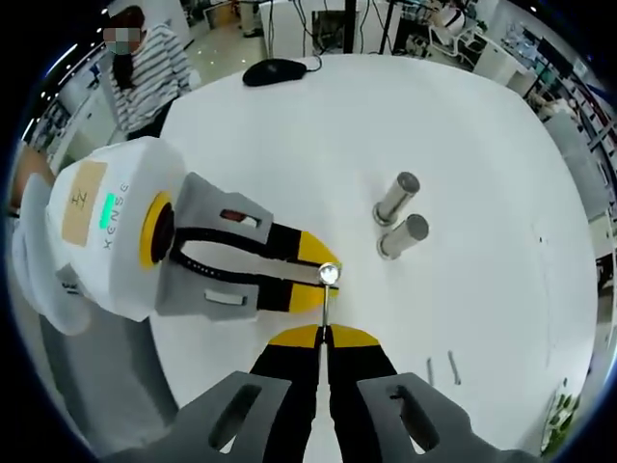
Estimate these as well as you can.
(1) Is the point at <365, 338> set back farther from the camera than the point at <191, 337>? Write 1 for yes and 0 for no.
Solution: 0
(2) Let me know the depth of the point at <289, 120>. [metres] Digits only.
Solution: 0.241
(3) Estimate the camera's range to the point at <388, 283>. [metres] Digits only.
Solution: 0.182
